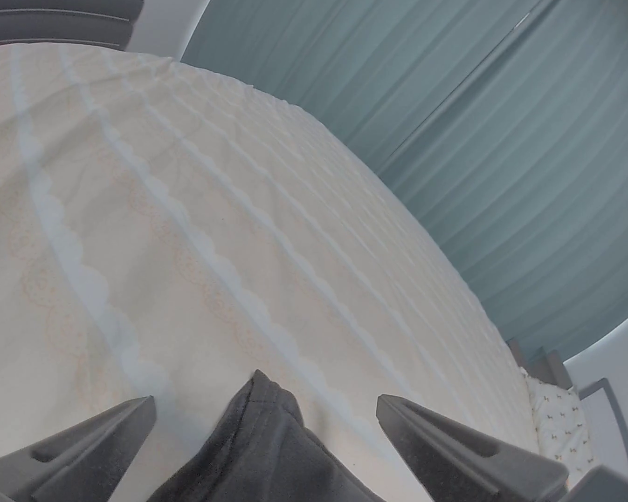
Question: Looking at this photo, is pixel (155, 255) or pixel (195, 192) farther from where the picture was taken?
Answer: Pixel (195, 192)

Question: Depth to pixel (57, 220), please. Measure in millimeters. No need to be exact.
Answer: 85 millimetres

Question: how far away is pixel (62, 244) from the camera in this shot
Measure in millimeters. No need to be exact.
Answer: 81 millimetres

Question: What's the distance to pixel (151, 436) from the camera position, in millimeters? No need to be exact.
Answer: 63 millimetres

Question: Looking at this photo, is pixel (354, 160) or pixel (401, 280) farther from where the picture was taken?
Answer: Pixel (354, 160)

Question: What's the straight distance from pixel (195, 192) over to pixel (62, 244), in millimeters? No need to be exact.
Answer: 109 millimetres

